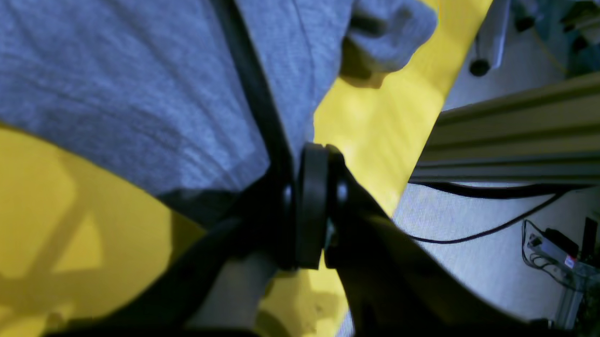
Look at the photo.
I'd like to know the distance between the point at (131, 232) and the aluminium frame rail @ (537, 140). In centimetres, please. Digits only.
26.7
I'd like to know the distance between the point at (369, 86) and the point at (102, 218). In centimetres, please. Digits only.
17.0
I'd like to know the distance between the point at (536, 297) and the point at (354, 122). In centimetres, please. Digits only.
149.3
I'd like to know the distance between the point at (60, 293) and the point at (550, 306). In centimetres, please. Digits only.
169.8
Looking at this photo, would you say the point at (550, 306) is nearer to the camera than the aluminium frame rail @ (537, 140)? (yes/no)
No.
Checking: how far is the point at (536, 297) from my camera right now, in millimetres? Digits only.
1180
